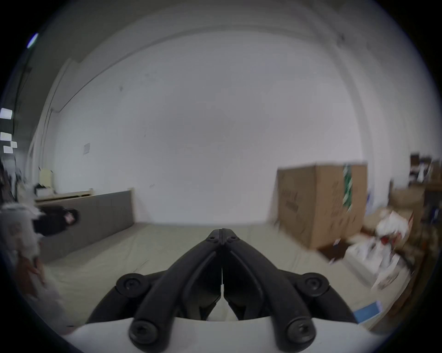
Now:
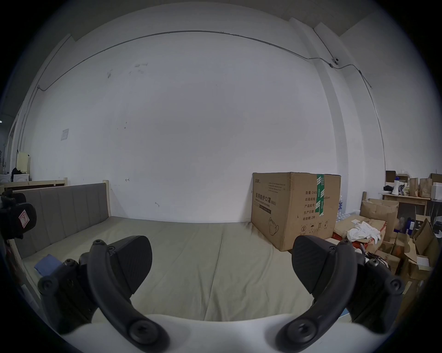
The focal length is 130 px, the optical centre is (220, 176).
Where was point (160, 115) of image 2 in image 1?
[178, 120]
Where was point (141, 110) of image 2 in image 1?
[158, 118]
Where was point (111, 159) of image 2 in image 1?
[134, 167]
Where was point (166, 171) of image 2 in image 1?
[189, 175]
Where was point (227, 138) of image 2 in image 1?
[247, 136]
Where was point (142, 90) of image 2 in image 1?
[157, 99]
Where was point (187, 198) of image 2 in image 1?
[212, 200]
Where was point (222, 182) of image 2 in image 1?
[246, 181]
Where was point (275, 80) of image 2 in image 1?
[287, 72]
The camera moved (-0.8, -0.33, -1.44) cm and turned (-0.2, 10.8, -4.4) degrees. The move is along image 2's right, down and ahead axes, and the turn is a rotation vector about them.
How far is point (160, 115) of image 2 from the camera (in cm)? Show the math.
Match in image 1: (178, 120)
Lens distortion: too large to triangulate
Estimated depth ≈ 113.3 cm
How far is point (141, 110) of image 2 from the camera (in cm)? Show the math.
Match in image 1: (158, 118)
Lens distortion: too large to triangulate
Estimated depth ≈ 110.0 cm
